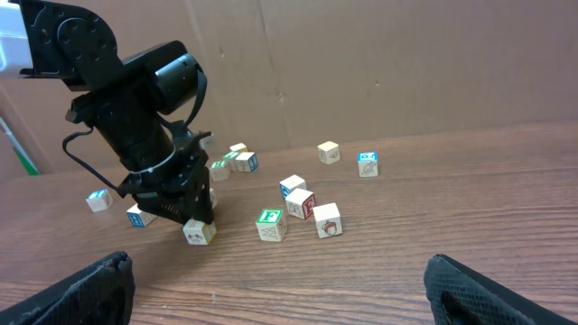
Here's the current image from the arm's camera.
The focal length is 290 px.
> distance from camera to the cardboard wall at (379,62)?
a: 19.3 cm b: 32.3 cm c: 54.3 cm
c: 54.3 cm
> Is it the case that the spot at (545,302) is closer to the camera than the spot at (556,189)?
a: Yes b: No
a: Yes
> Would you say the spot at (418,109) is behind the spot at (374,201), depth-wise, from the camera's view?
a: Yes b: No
a: Yes
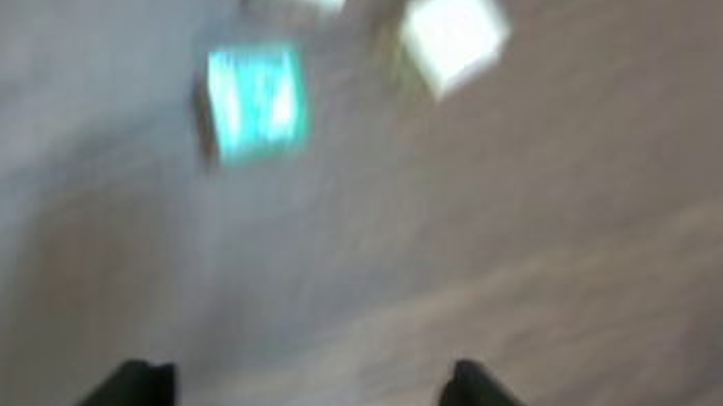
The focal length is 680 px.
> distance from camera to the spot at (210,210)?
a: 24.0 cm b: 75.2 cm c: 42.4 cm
a: 24.0 cm
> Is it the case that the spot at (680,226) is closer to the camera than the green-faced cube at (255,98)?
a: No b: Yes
a: No
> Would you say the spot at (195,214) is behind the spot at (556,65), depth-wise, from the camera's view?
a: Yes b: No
b: No
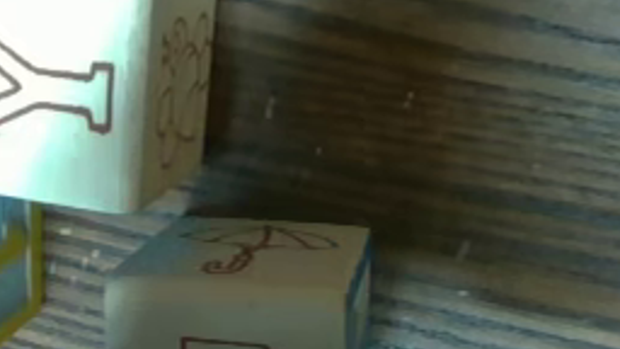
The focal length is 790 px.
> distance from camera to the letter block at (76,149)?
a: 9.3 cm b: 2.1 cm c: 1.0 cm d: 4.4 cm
a: 9.3 cm
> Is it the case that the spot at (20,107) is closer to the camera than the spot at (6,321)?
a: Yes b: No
a: Yes
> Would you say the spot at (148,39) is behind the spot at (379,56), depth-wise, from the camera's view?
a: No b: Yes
a: No
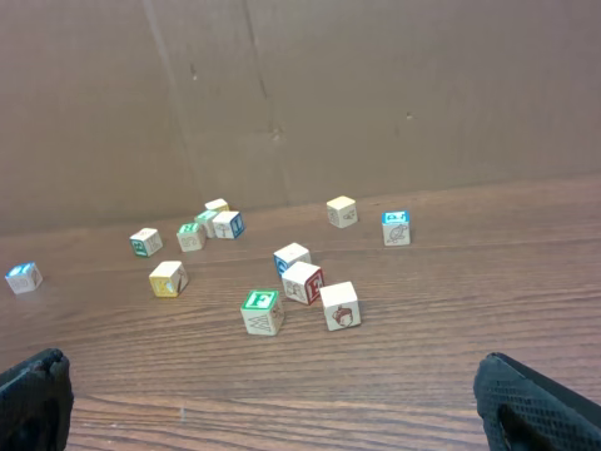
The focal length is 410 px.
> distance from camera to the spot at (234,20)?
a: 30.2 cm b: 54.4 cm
b: 54.4 cm
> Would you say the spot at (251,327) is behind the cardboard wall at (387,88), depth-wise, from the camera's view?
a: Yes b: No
b: No
